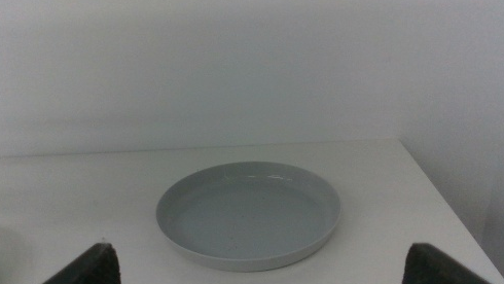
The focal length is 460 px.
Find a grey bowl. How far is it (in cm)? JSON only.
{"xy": [249, 212], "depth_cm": 49.2}
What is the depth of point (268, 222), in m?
0.473
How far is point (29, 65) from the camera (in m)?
0.614
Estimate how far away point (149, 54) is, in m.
0.605
